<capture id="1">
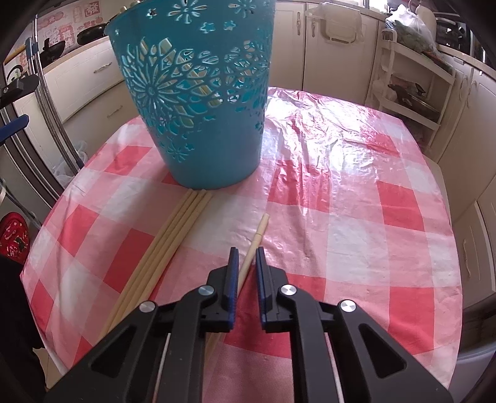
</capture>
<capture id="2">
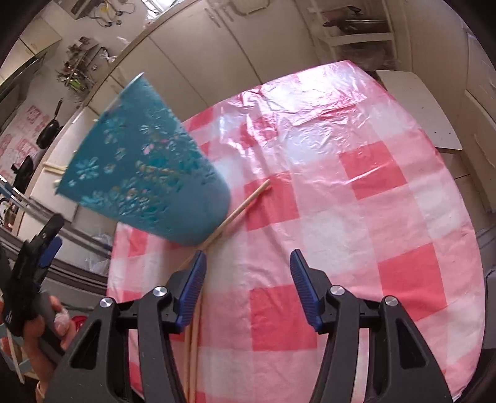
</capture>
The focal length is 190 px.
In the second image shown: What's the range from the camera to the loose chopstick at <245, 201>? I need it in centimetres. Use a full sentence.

The estimated depth of the loose chopstick at <245, 201> from the camera is 19.9cm.

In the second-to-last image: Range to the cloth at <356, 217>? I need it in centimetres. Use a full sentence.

The distance between the lens and the cloth at <356, 217> is 14.3cm.

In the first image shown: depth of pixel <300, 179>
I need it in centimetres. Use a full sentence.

The distance between the camera and pixel <300, 179> comes out to 17.2cm.

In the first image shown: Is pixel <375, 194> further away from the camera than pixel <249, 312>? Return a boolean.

true

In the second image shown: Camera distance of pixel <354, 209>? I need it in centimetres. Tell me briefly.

The photo places pixel <354, 209> at a depth of 14.5cm.

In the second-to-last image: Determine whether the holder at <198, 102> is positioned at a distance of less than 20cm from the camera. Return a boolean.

true

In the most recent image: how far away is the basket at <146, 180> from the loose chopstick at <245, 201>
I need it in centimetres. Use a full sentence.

The vector from the loose chopstick at <245, 201> to the basket at <146, 180> has a length of 10.6cm.

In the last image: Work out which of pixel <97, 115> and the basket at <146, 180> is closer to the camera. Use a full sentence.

Of pixel <97, 115> and the basket at <146, 180>, the shallower in depth is the basket at <146, 180>.

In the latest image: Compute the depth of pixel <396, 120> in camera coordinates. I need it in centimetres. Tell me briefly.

The range from the camera to pixel <396, 120> is 15.2cm.

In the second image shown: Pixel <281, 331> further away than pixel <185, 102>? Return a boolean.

false

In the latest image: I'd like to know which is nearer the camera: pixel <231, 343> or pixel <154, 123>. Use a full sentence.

In the comparison between pixel <231, 343> and pixel <154, 123>, the closer to the camera is pixel <154, 123>.

